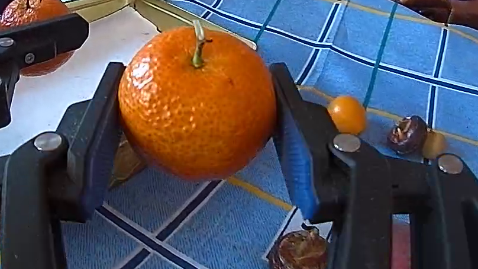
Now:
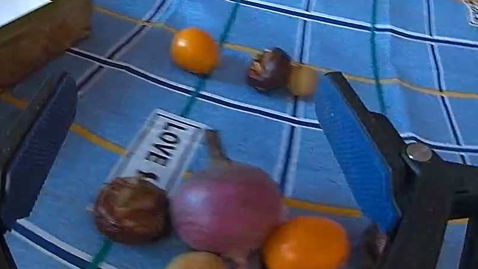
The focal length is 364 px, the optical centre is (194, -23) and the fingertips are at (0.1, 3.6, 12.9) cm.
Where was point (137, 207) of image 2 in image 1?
[310, 256]
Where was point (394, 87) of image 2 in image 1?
out of view
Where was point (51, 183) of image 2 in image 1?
[229, 235]
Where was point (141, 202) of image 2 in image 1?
[313, 252]
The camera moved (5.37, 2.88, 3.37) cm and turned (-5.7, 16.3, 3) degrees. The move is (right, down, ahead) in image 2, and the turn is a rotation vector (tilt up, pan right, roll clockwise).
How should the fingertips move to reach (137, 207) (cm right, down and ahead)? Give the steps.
In image 1: (310, 256)
Lens distortion: too large to triangulate
Depth ≈ 14.6 cm
Right of the camera ≈ -2.7 cm
Down from the camera ≈ 10.8 cm
From the fingertips = (right, down, depth) − fingertips = (-2.7, 10.8, 14.6) − (0.1, 3.6, 12.9) = (-2.8, 7.2, 1.7) cm
Between the fingers? no
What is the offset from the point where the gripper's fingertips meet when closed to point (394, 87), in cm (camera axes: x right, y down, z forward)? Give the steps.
In image 1: out of view, so can't triangulate
Depth ≈ 29.1 cm
Right of the camera ≈ 18.6 cm
Down from the camera ≈ 10.2 cm
From the fingertips = (right, down, depth) − fingertips = (18.6, 10.2, 29.1) − (0.1, 3.6, 12.9) = (18.5, 6.6, 16.2) cm
Between the fingers? no
